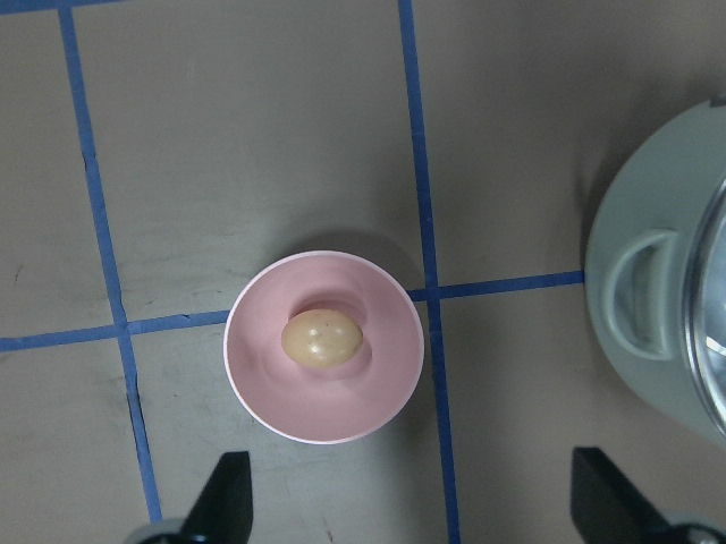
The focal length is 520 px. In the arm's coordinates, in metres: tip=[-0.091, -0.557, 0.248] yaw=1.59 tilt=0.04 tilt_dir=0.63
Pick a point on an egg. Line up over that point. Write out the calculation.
Egg: at (323, 340)
Where the gripper would land: (376, 309)
Error right in the image ≈ -0.036 m
Error up in the image ≈ -0.015 m
Image right, in the arm's axes = (cos(yaw), sin(yaw)) = (cos(1.59), sin(1.59)) = (-0.019, 1.000)
Image up, in the arm's axes = (-sin(yaw), cos(yaw)) = (-1.000, -0.019)
Move = error right × image right + error up × image up = -0.036 × (-0.019, 1.000) + (-0.015) × (-1.000, -0.019) = (0.016, -0.036) m
Target = tip + move = (-0.091, -0.557) + (0.016, -0.036) = (-0.075, -0.593) m
Length of the move = √(0.016² + (-0.036)²) = 0.039 m
Lined up before moving (within 0.02 m)? 0.039 ≥ 0.02, so no
